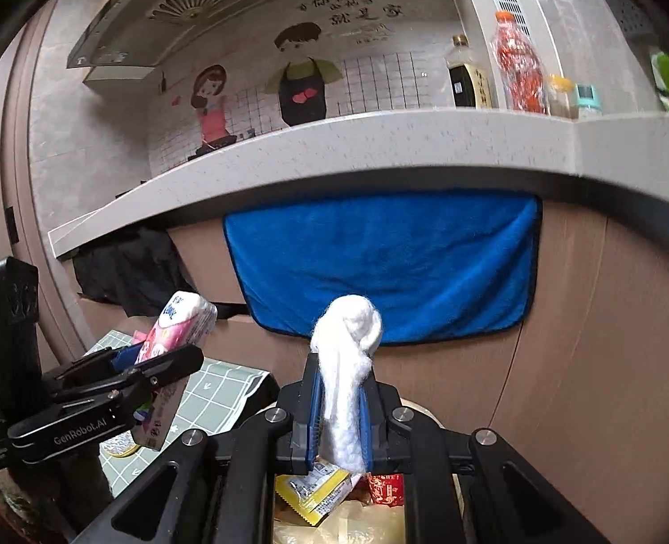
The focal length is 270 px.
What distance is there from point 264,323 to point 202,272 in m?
0.127

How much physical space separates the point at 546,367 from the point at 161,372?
393 millimetres

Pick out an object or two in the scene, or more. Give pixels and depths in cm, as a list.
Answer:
- white tiled wall (362, 82): 68.1 cm
- blue plush towel (384, 264): 27.9 cm

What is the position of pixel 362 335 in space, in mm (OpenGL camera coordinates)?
(12, -28, -119)

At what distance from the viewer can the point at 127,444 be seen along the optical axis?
258 millimetres

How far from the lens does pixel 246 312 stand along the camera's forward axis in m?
0.401

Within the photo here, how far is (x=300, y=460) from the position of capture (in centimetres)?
6.0

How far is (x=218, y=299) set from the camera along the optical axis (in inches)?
15.55

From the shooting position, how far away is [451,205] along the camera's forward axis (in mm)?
237

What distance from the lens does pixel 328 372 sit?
102 mm

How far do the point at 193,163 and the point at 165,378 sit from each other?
26.0 cm

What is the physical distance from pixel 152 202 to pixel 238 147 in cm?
18.0

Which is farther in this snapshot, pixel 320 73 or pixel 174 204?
pixel 320 73

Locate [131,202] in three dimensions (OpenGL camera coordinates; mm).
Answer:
(-330, 120, -346)

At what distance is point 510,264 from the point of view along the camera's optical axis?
235 millimetres

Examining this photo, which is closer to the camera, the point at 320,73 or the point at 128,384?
the point at 128,384

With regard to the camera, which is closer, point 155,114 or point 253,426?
point 253,426

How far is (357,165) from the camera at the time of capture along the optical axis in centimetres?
23.6
